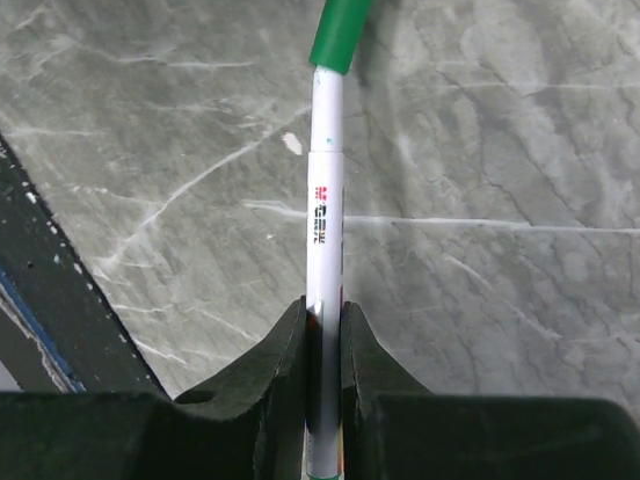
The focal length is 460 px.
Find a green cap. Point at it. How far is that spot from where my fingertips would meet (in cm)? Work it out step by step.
Where the fingertips would meet: pixel (326, 310), depth ≈ 14.9 cm
Green cap: pixel (358, 0), depth ≈ 11.8 cm
Forward = object depth - fingertip depth = 11.8 - 14.9 = -3.1 cm
Right of the fingertips ≈ 1.0 cm
Down from the fingertips ≈ -8.4 cm
Distance = sqrt(forward^2 + right^2 + down^2) = sqrt((-3.1)^2 + 1.0^2 + (-8.4)^2) = 9.0 cm
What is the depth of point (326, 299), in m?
0.126
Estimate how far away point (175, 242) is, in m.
0.193
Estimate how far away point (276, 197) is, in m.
0.166
